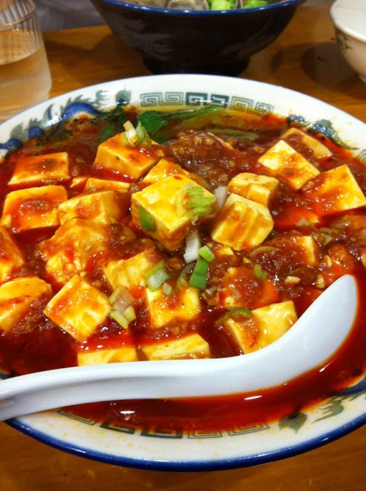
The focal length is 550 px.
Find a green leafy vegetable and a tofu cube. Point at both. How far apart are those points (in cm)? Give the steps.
Green leafy vegetable: pixel (192, 113), depth ≈ 34.6 cm
Tofu cube: pixel (167, 210), depth ≈ 25.3 cm
Gap in the image plane ≈ 6.8 cm
Depth gap = 34.6 − 25.3 = 9.3 cm
Distance = √(gap in the image plane² + depth gap²) = √(6.8² + 9.3²) = 11.5 cm
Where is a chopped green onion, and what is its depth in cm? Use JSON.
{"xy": [234, 314], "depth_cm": 23.8}
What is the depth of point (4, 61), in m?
0.35
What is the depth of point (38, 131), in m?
0.32
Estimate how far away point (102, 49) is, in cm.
44.4
